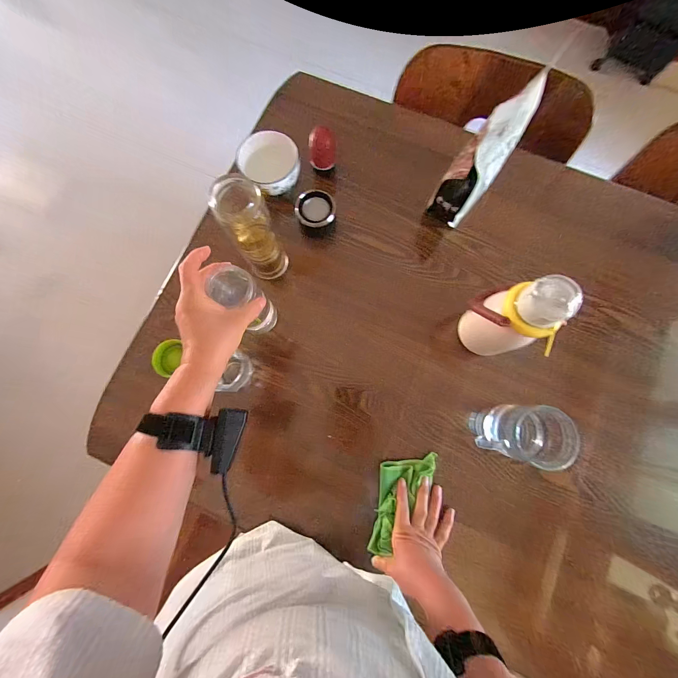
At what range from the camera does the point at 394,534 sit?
1.527 ft

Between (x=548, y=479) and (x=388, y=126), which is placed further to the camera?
(x=388, y=126)

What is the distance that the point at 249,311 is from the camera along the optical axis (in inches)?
14.82

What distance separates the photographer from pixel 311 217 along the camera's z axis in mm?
553

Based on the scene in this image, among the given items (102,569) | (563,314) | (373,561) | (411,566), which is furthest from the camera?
(373,561)

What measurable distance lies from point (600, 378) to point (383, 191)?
584mm

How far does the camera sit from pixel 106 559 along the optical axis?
238 millimetres

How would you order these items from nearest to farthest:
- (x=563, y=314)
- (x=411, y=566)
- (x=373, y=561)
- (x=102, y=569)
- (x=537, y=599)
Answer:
(x=102, y=569)
(x=563, y=314)
(x=411, y=566)
(x=373, y=561)
(x=537, y=599)

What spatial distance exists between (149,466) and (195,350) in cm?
12.2

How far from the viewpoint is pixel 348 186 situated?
0.62 m

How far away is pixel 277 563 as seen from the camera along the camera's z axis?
15.79 inches

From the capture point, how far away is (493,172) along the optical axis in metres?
0.53

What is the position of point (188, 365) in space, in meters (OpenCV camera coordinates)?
(-0.168, 0.029, 0.330)

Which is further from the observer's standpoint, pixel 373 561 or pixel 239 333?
pixel 373 561

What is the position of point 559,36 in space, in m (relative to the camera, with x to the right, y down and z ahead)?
(1.164, -1.597, 1.561)

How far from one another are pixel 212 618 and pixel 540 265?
2.570 ft

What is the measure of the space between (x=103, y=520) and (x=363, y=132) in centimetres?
69.2

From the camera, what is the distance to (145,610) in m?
0.26

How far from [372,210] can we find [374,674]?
66.1 cm

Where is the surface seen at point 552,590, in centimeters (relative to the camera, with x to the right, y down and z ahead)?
(37.7, 44.4, 52.1)

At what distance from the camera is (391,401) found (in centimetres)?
58.8

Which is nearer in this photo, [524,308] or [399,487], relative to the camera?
[524,308]

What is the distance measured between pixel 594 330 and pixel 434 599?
1.845ft
